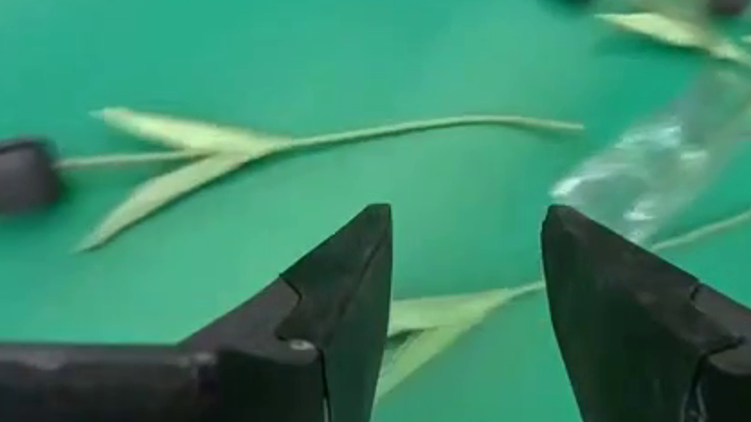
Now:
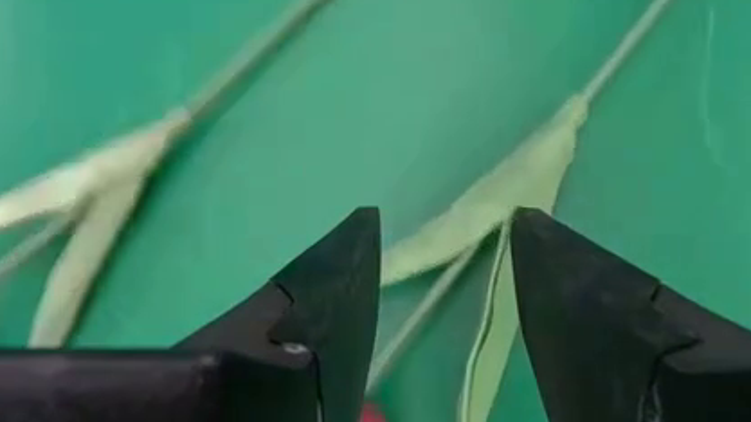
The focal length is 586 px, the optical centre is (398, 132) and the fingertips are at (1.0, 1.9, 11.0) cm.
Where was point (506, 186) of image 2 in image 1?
[432, 311]
